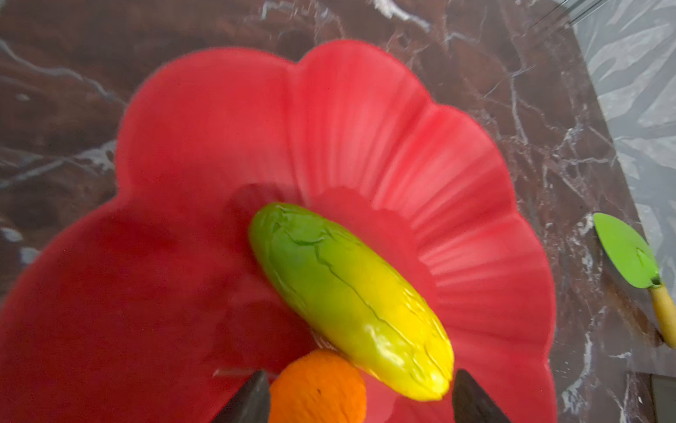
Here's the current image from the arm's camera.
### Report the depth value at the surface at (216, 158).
12.9cm.

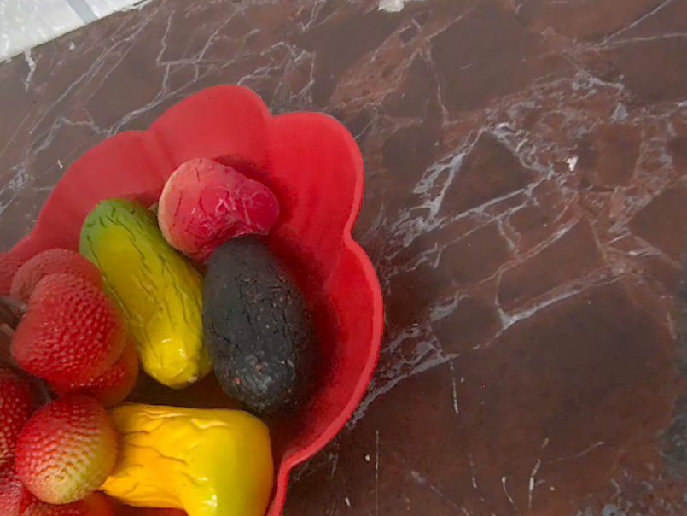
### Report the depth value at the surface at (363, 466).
24.0cm.

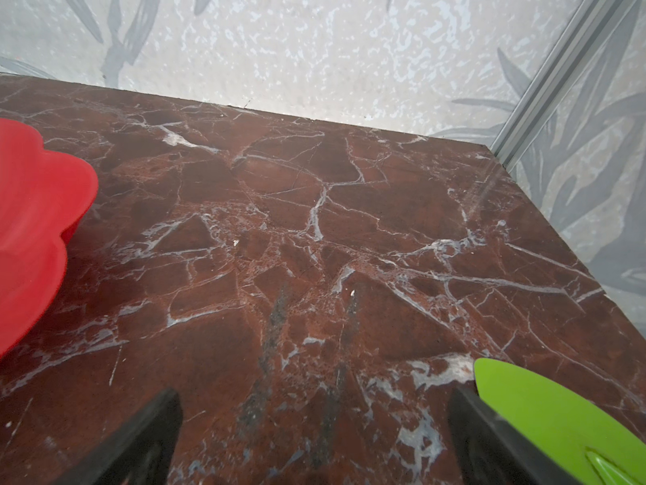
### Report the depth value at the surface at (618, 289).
30.6cm.

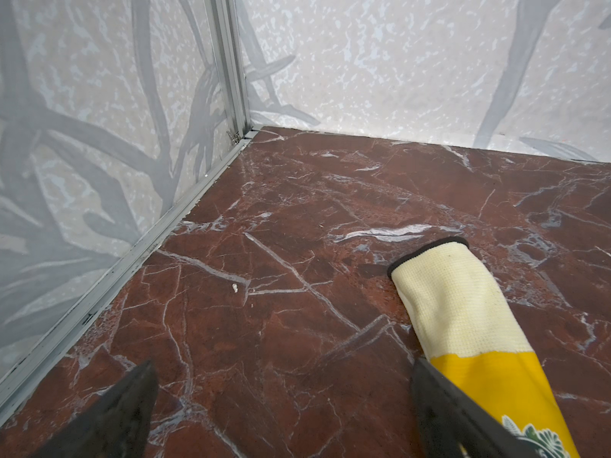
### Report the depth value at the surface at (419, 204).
29.5cm.

